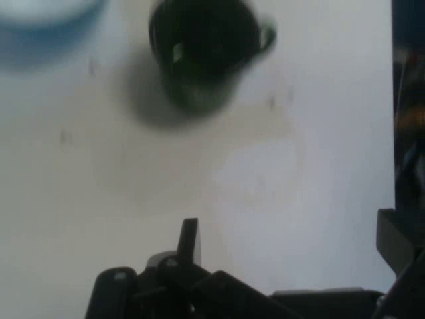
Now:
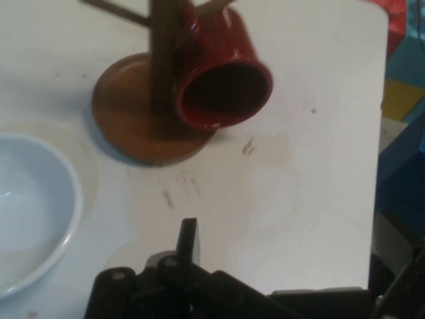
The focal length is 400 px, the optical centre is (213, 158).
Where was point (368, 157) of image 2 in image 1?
out of view
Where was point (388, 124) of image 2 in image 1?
out of view
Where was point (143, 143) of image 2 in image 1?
out of view
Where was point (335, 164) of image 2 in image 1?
out of view
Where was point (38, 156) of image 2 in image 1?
out of view
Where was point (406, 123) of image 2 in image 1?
out of view
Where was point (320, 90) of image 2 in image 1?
out of view
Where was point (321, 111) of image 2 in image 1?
out of view
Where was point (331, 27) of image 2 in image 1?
out of view
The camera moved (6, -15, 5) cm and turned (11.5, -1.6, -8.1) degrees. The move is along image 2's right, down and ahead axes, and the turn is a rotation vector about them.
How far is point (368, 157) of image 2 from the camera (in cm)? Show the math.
In image 1: out of view, so can't triangulate
Depth ~ 48.3 cm
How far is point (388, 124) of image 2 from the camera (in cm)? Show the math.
In image 1: out of view, so can't triangulate
Depth ~ 116.4 cm
